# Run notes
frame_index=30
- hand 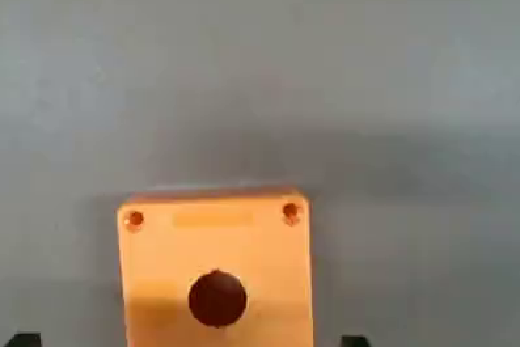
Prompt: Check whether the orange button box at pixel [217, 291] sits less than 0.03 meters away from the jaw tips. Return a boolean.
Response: False

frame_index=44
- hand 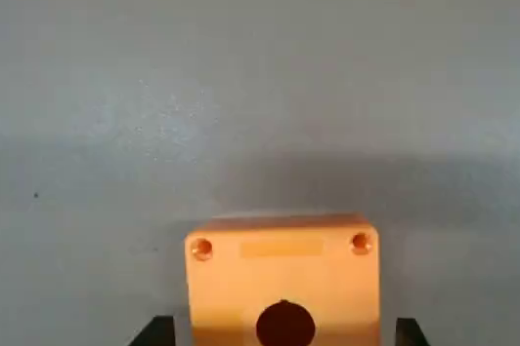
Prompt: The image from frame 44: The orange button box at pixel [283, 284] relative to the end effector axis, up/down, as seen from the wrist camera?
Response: Up 0.021 meters

